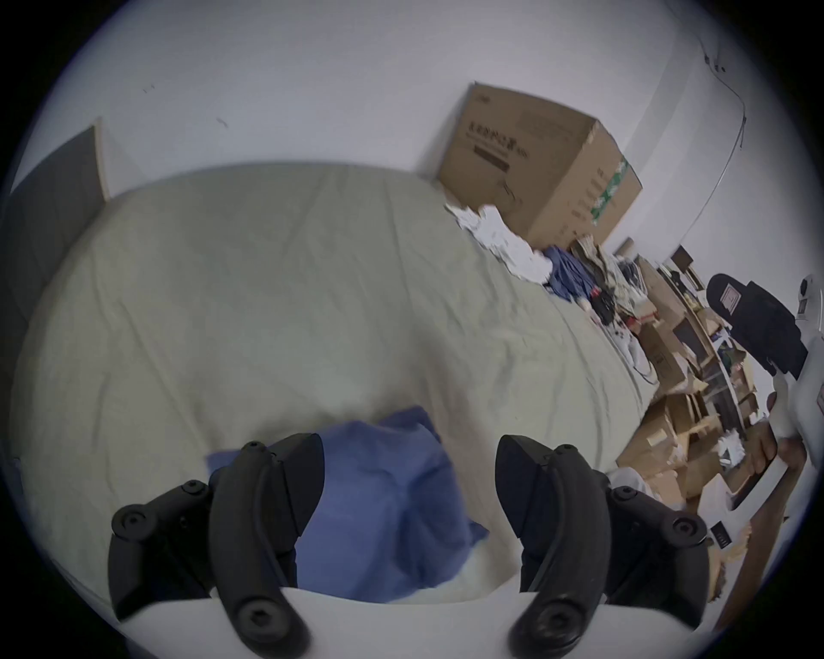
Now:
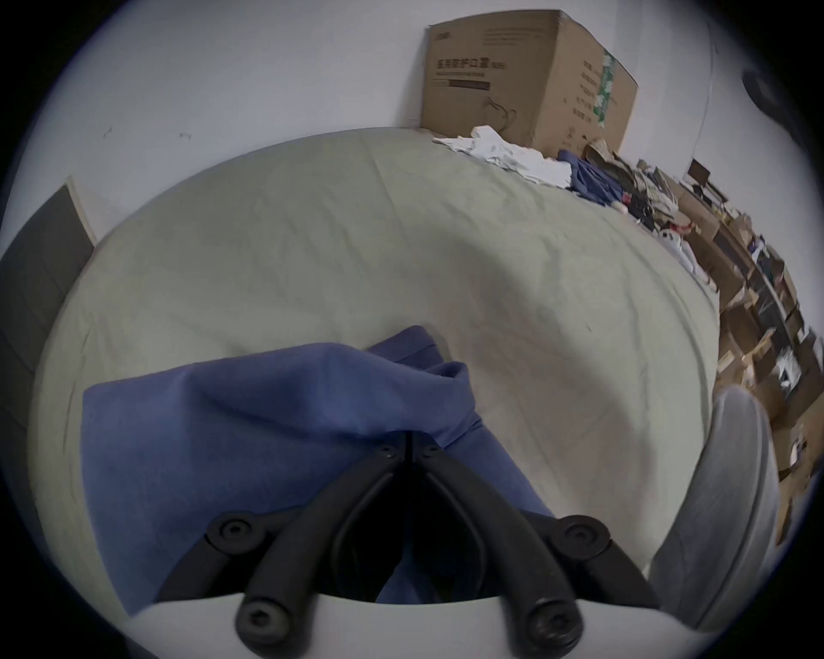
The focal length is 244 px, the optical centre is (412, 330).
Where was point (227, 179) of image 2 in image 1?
[260, 198]
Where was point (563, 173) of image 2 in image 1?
[544, 270]
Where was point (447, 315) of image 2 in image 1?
[434, 402]
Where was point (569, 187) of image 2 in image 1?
[546, 283]
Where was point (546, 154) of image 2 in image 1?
[536, 246]
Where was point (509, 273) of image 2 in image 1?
[475, 375]
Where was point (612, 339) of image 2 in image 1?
[530, 426]
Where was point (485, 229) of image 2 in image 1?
[468, 334]
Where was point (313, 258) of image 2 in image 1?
[354, 341]
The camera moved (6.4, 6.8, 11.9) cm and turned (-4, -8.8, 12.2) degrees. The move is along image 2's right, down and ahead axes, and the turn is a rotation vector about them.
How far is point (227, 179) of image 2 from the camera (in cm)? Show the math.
In image 1: (260, 198)
Lens distortion: too large to triangulate
Depth ≈ 38.6 cm
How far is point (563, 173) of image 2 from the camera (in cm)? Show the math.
In image 1: (544, 270)
Lens distortion: too large to triangulate
Depth ≈ 41.5 cm
